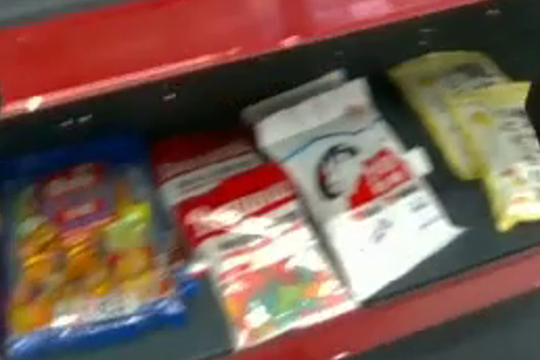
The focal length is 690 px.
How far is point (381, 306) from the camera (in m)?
0.660
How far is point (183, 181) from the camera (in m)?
0.740
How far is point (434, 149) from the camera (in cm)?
79.2
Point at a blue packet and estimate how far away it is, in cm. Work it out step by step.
Position in the image: (95, 289)
Edges: (6, 261), (168, 227)
Apparent span = sqrt((168 - 6)^2 + (261 - 227)^2) = 166 px
Actual span ≈ 16.1 cm
Distance from the camera = focal length * actual span / apparent span = 690 * 16.1 / 166 = 66.9 cm
